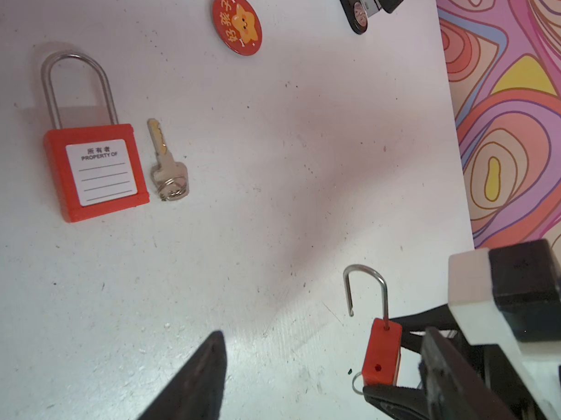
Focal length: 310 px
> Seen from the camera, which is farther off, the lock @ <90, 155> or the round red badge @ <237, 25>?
The round red badge.
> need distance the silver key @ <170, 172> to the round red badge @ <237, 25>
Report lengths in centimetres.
13.0 centimeters.
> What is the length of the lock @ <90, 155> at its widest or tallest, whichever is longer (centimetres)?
8.9 centimeters.
